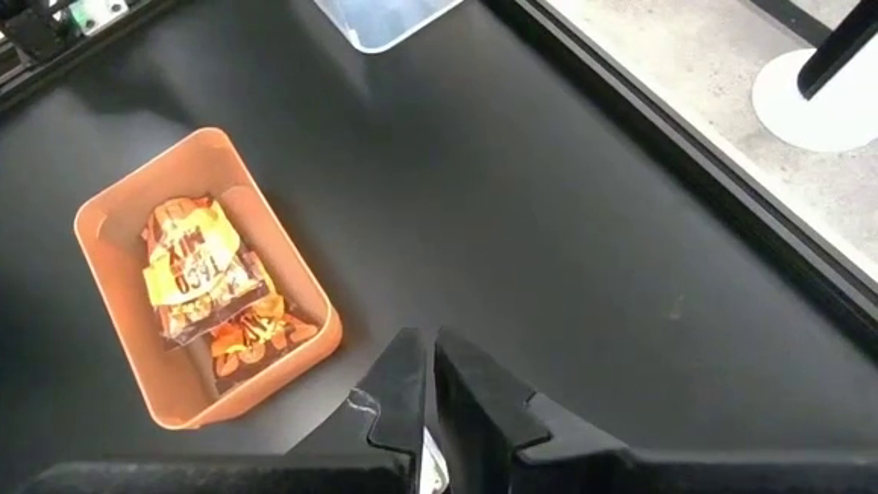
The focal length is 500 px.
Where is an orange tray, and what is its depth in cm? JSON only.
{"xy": [199, 168], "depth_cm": 38.1}
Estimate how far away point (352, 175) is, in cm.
40.5
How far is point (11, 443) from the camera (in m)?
0.372
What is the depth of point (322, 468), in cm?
3.5
